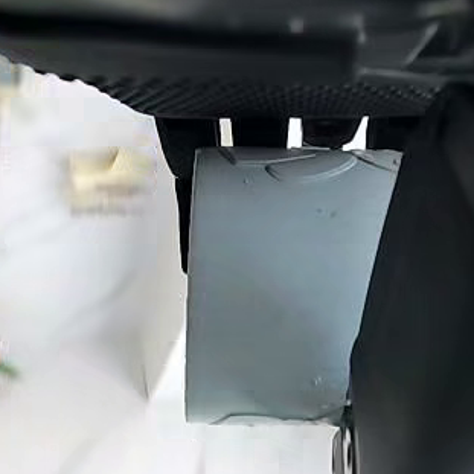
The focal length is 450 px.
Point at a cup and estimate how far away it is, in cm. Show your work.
Pixel: (276, 288)
Edges: (283, 420), (296, 149)
Span in the image = √((296 - 283)² + (420 - 149)²) = 271 px
Actual span ≈ 6.4 cm
Depth = focal length × actual span / span in the image = 450 × 6.4 / 271 = 10.6 cm
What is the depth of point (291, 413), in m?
0.11
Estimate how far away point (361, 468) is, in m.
0.08
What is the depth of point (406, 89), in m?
0.07
